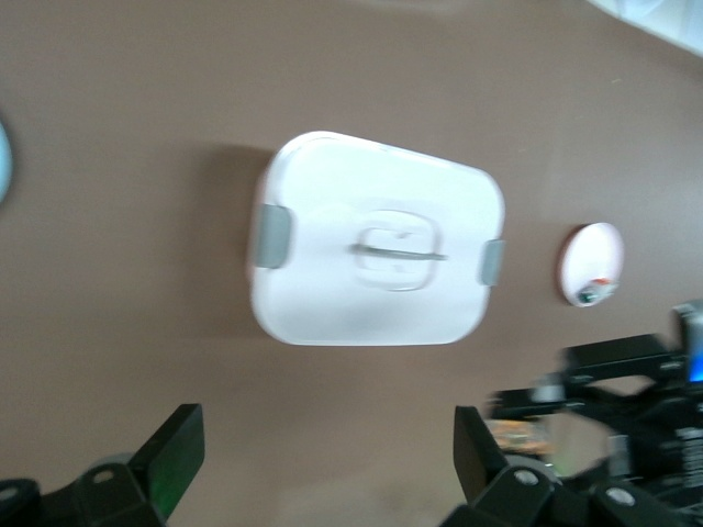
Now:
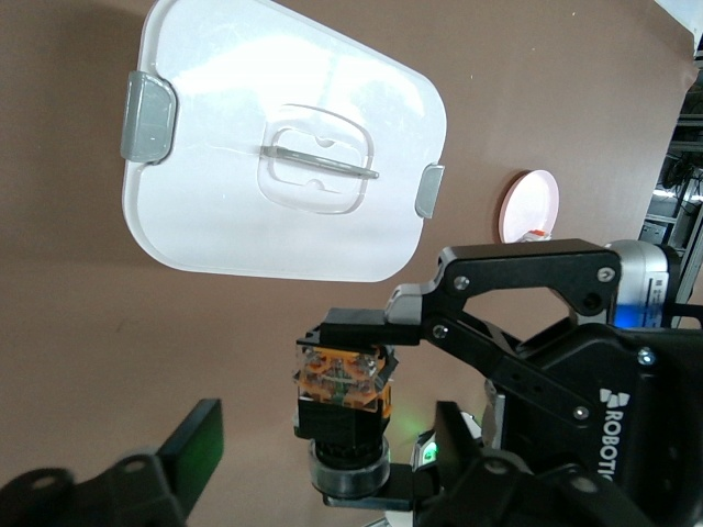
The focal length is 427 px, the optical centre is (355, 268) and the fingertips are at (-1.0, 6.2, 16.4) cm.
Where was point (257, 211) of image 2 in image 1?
[350, 295]
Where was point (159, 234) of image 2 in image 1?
[281, 320]
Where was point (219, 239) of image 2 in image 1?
[322, 320]
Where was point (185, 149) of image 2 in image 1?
[298, 255]
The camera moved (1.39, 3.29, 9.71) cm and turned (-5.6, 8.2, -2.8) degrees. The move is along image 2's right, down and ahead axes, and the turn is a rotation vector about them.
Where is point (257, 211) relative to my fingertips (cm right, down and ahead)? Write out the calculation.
Same point in image 1: (350, 295)
Lens distortion: small
Without the rotation = (350, 295) rotated by (5.6, -8.2, 2.8) degrees = (288, 251)
Disparity in y = 251 - 211 = 40 px
Pixels from centre = 251 - 268 = -17 px
Depth = (focal length · move down - pixels from centre · move ahead) / disparity = (427 · 3.29 - (-17) · 9.71) / 40 = (1404.83 - (-165.07)) / 40 = 1569.9 / 40 = 39.2 cm
Right of the camera = (x - centre x) · depth / focal length = (257 - 355) · 39.2 / 427 = -9.0 cm
Down from the camera = (y - centre y) · depth / focal length = (211 - 268) · 39.2 / 427 = -5.2 cm
From the fingertips = (right, down, depth) - fingertips = (-9.0, -5.2, 39.2) - (-1.0, 6.2, 16.4) = (-8.0, -11.4, 22.8) cm
Would closing now pinch that exact spot? no
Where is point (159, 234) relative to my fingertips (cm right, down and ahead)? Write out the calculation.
Same point in image 1: (281, 320)
Lens distortion: small
Without the rotation = (281, 320) rotated by (5.6, -8.2, 2.8) degrees = (215, 274)
Disparity in x = 215 - 159 = 56 px
Pixels from centre = 215 - 355 = -140 px
Depth = (focal length · move right - pixels from centre · move ahead) / disparity = (427 · 1.39 - (-140) · 9.71) / 56 = (593.53 - (-1359.4)) / 56 = 1952.93 / 56 = 34.9 cm
Right of the camera = (x - centre x) · depth / focal length = (159 - 355) · 34.9 / 427 = -16.0 cm
Down from the camera = (y - centre y) · depth / focal length = (234 - 268) · 34.9 / 427 = -2.8 cm
From the fingertips = (right, down, depth) - fingertips = (-16.0, -2.8, 34.9) - (-1.0, 6.2, 16.4) = (-15.0, -9.0, 18.5) cm
Would closing now pinch that exact spot? no
